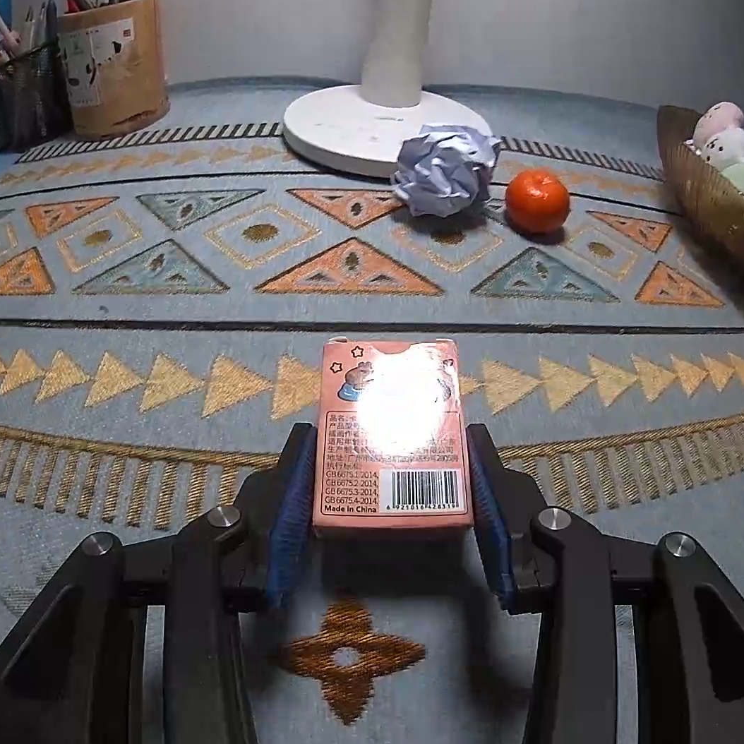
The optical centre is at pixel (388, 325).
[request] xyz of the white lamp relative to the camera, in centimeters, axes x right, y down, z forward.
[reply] [-2.8, -13.8, 28.3]
